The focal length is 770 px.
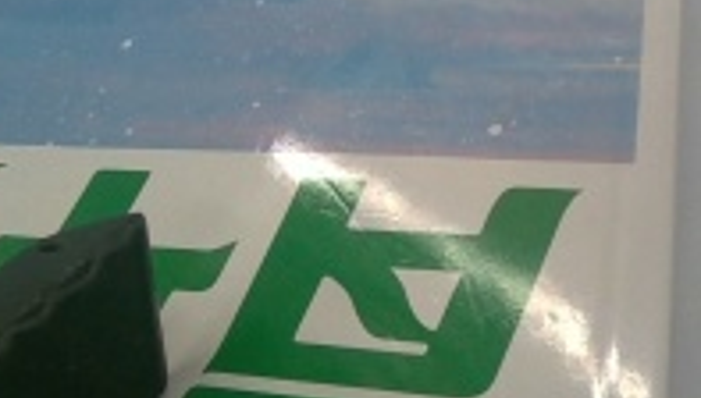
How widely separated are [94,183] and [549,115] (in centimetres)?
6.8

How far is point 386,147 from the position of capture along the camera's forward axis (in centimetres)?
10.9

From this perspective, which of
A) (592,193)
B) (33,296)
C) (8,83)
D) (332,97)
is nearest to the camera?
(33,296)

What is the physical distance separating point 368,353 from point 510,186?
2.8 centimetres

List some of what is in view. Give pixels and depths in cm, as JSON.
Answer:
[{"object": "book", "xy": [307, 76], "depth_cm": 12.0}]

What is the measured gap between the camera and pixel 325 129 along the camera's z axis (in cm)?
11.4

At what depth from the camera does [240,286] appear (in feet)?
0.344

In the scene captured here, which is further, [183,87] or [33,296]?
[183,87]

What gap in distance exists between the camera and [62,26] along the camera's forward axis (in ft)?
0.472

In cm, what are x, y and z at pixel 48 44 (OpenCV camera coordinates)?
(-5.1, -2.7, 14.2)

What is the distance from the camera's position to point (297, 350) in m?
0.097

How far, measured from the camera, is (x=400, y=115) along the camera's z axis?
11.1 cm

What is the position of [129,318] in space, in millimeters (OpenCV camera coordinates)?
(-22, 12, 82)

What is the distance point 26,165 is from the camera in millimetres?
128

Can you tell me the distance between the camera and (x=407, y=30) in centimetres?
11.9

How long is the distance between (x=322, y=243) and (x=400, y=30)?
3.7 cm

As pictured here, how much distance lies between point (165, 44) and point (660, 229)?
0.280ft

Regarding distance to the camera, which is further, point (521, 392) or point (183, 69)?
point (183, 69)
